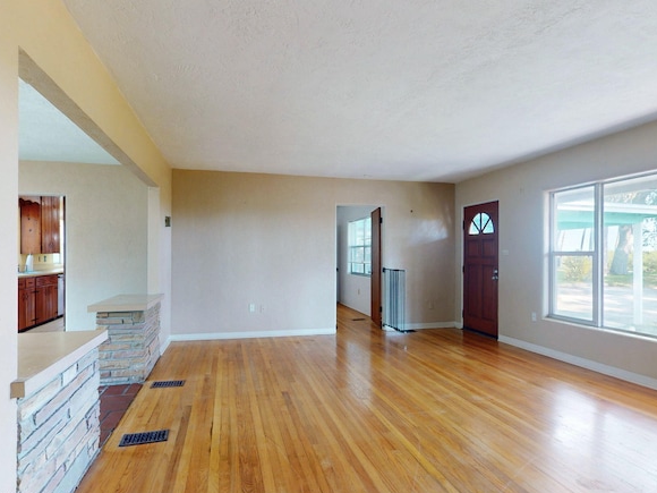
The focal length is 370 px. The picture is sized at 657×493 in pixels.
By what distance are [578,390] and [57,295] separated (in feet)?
27.2

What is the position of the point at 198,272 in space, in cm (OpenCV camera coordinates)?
(-191, 39, 552)

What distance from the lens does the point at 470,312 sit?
6.22 m

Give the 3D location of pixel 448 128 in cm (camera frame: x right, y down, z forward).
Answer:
(118, -116, 367)

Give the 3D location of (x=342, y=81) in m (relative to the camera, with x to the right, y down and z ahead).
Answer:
(0.10, -1.18, 2.68)

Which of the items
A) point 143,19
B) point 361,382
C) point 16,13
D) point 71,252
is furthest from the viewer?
point 71,252

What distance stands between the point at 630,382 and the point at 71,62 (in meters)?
5.14

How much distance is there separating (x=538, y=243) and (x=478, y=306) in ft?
5.27

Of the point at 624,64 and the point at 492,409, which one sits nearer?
the point at 624,64

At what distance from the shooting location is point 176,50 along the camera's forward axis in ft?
7.52

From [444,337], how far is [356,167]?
2.93 m

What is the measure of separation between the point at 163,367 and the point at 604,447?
13.2 feet

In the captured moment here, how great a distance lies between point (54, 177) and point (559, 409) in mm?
6237

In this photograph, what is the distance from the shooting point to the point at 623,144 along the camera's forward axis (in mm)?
3727

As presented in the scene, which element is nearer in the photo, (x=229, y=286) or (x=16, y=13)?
(x=16, y=13)

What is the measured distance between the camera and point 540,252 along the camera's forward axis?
4.78 m

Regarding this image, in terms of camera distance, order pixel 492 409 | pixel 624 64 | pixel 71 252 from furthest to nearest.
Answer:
1. pixel 71 252
2. pixel 492 409
3. pixel 624 64

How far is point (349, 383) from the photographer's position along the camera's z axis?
11.9ft

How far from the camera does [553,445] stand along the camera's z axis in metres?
2.40

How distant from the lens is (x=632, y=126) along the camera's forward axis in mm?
3574

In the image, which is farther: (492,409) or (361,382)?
(361,382)

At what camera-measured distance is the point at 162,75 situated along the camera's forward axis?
2.60 meters

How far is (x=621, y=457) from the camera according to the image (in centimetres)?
225
